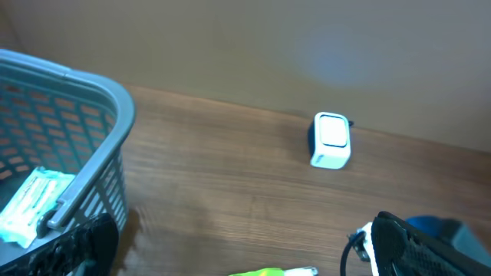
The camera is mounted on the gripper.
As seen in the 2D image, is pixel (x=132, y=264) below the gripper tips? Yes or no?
Yes.
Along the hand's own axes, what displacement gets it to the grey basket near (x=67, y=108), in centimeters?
Left: 24.1 cm, down: 3.8 cm, forward: 24.4 cm.
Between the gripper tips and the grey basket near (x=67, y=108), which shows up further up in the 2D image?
The grey basket near (x=67, y=108).
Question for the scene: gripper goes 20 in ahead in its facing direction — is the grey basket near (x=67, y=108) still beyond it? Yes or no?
No.
